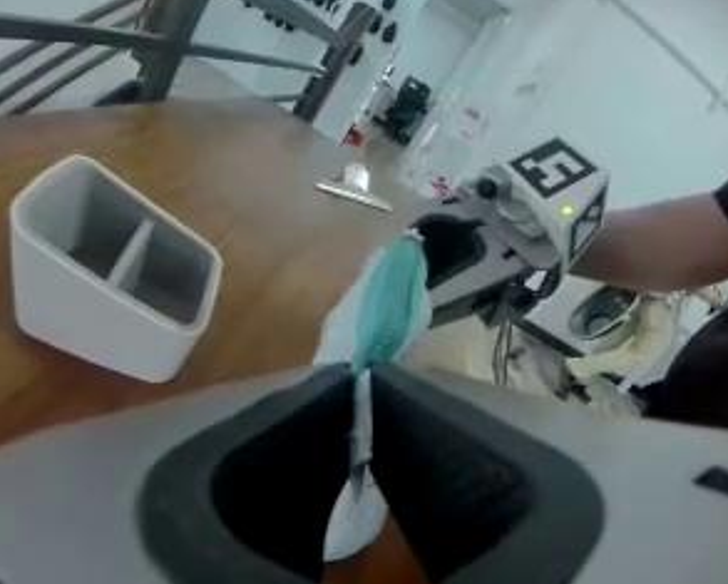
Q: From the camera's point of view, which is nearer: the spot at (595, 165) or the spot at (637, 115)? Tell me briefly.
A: Going with the spot at (595, 165).
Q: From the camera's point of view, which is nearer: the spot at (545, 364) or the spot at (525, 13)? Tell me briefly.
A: Going with the spot at (545, 364).
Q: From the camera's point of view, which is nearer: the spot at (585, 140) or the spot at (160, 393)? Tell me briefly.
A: Going with the spot at (160, 393).
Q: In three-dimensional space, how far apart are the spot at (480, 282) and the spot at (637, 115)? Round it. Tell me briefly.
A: Roughly 2.5 metres in a straight line.
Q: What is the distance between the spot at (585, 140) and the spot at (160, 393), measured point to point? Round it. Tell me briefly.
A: My estimate is 2.5 metres.
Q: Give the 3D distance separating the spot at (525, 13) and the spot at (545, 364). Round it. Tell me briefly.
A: Best guess: 3.3 metres.
